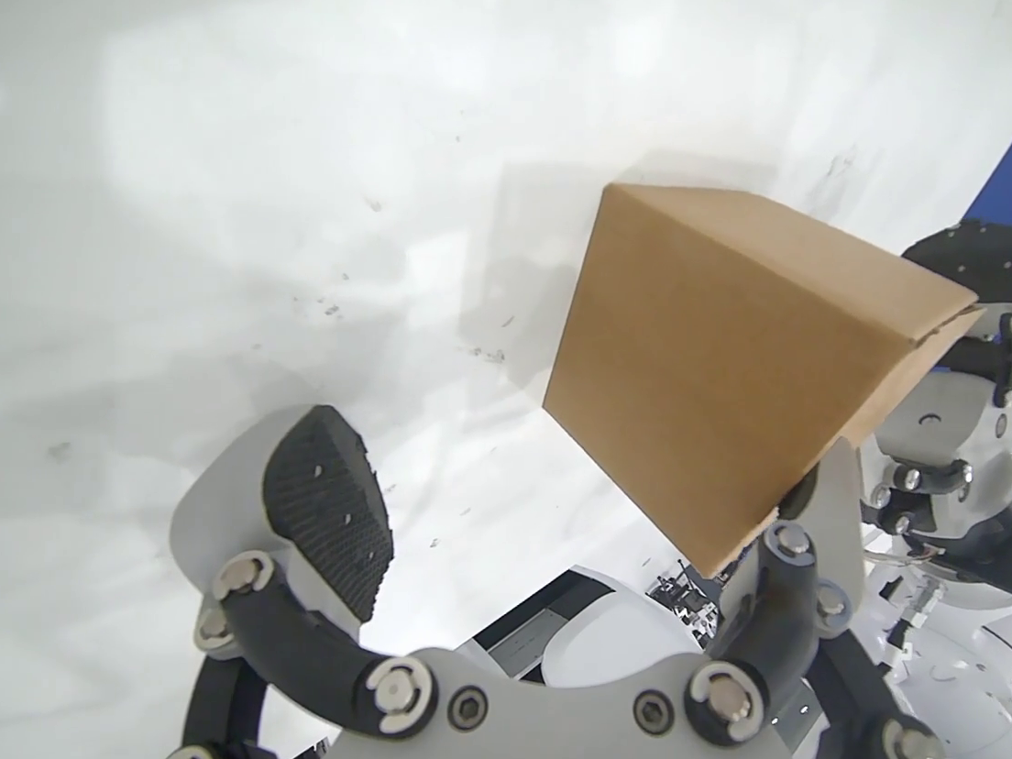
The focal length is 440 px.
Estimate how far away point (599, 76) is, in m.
0.089
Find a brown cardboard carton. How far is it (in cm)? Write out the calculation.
Position in the image: (730, 335)
Endpoints: (605, 190), (839, 436)
Size in the image = √((839 − 605)² + (436 − 190)²) = 340 px
True size ≈ 8.1 cm
Distance from the camera = focal length × true size ÷ size in the image = 440 × 8.1 ÷ 340 = 10.5 cm
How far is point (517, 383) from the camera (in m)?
0.143
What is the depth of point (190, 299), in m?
0.068
